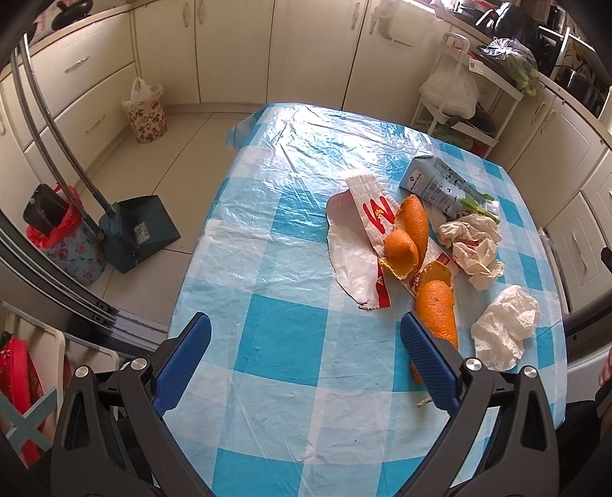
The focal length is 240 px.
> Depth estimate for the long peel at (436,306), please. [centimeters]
15.3
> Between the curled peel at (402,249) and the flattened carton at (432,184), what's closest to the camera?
curled peel
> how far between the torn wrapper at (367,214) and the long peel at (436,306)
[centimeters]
10.0
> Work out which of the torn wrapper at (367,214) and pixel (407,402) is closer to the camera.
pixel (407,402)
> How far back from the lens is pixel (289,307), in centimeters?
16.3
